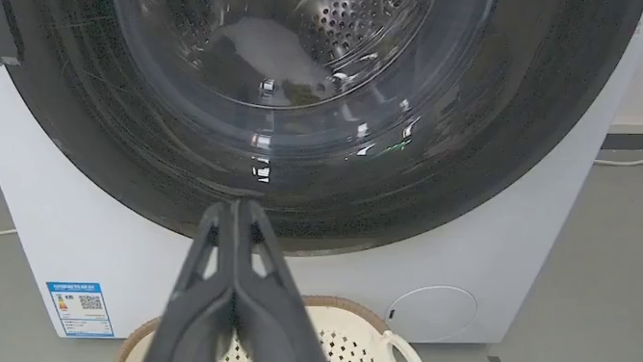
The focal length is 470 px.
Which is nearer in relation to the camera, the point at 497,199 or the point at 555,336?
the point at 497,199

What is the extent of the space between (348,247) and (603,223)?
0.693 metres

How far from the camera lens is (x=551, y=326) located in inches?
29.88

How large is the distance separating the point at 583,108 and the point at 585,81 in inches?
0.91

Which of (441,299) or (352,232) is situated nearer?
(352,232)

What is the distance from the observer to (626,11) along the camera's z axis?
1.224 feet

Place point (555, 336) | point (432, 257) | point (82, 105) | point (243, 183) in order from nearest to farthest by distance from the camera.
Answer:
1. point (82, 105)
2. point (243, 183)
3. point (432, 257)
4. point (555, 336)

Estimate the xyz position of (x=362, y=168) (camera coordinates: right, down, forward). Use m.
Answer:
(0.037, -0.011, 0.457)

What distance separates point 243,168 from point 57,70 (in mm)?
190

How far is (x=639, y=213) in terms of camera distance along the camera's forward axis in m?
1.011

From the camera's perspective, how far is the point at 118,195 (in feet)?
1.424

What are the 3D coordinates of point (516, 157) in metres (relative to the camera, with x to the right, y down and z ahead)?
(0.169, -0.020, 0.445)

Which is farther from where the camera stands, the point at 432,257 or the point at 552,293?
the point at 552,293

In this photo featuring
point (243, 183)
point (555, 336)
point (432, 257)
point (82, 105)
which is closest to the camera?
point (82, 105)

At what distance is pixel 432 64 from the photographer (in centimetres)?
45.6

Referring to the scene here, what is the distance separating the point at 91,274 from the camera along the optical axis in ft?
1.767

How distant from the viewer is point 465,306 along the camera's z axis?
0.630m

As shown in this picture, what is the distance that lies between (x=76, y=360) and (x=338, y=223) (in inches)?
17.32

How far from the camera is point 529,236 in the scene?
0.566 m

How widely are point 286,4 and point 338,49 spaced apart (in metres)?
0.066

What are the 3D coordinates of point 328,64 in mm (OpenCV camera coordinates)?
(6, -114, 468)

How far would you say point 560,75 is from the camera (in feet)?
1.330

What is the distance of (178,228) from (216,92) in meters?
0.143
